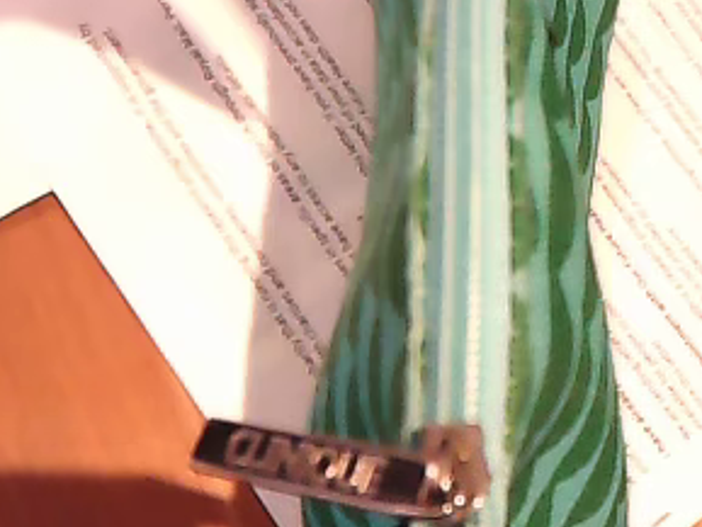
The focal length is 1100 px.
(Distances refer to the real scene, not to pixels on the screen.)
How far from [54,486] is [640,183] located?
0.553 feet

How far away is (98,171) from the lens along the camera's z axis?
0.271 metres

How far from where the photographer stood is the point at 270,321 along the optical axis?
0.868ft

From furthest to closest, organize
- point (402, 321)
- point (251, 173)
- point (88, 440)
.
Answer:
point (251, 173)
point (88, 440)
point (402, 321)

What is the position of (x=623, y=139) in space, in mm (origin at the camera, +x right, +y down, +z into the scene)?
(75, -34, 301)

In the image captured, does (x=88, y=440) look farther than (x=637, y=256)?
No

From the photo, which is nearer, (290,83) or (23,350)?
(23,350)

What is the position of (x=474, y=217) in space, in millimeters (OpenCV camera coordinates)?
(13, -5, 116)

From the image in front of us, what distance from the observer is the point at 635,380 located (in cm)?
27.5

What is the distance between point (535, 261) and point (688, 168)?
0.191 metres

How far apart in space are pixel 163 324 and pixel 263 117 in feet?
0.199

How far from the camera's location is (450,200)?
0.383 ft

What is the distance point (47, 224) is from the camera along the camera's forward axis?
0.866 ft

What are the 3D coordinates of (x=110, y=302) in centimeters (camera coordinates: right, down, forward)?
(-5.5, 0.9, 25.9)

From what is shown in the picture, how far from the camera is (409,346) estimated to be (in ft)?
0.371

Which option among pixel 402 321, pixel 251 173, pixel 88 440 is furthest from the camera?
pixel 251 173

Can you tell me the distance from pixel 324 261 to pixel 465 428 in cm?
16.9

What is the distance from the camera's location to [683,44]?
1.040ft

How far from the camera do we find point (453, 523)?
10.2 centimetres

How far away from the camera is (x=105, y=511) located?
0.242 m

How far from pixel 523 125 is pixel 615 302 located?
0.163 m

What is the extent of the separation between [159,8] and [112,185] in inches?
2.01
